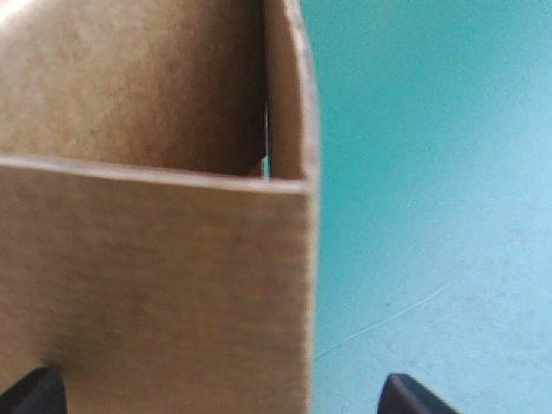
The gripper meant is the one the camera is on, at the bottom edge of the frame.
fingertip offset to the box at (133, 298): Left by 0.6 in, up by 1.3 in, back by 0.6 in
